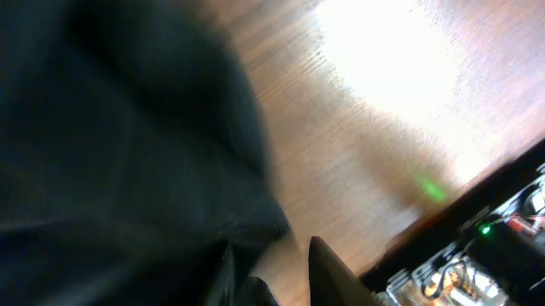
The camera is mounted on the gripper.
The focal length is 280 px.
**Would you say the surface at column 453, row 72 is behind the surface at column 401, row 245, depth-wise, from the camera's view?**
Nope.

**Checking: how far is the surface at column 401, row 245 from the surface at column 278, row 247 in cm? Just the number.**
19.3

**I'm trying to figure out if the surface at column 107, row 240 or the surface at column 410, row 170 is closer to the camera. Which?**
surface at column 107, row 240

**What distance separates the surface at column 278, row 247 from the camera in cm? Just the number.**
23.6

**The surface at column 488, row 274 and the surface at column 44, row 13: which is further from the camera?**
surface at column 488, row 274

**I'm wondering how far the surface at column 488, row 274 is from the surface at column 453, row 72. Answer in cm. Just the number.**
26.7

